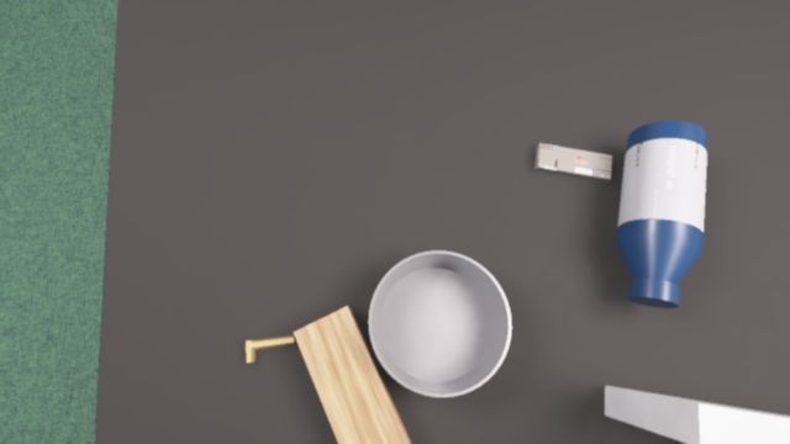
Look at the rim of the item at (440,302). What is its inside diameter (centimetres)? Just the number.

9.1

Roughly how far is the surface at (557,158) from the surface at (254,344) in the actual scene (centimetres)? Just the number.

27.7

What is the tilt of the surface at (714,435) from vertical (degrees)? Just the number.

90

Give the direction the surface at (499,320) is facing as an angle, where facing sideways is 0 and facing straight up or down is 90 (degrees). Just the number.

8

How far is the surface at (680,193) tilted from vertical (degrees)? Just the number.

86

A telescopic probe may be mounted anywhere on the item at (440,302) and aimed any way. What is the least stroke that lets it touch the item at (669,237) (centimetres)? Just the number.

9.0

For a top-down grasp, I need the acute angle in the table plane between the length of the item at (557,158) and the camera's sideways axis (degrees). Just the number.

11

